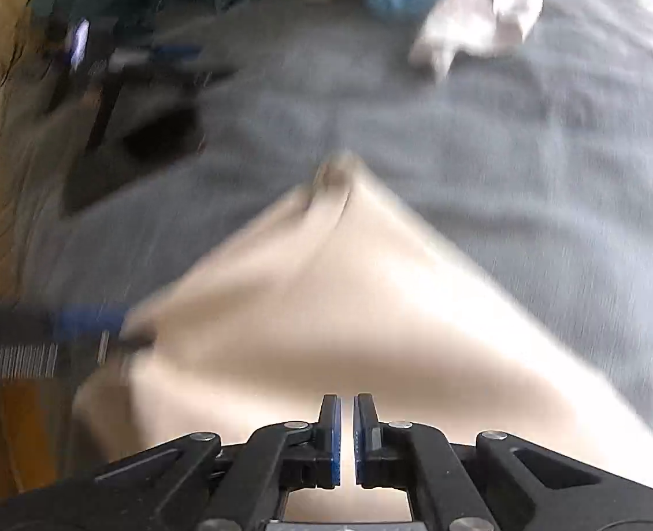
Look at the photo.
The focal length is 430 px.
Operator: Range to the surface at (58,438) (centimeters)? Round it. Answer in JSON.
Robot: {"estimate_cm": 30}
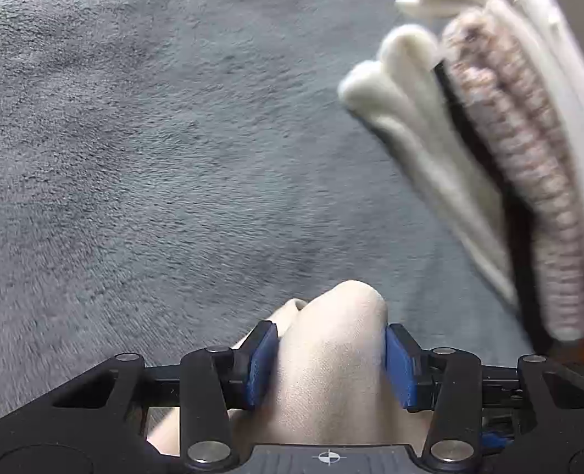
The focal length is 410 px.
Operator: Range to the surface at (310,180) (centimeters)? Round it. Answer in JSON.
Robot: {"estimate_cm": 24}
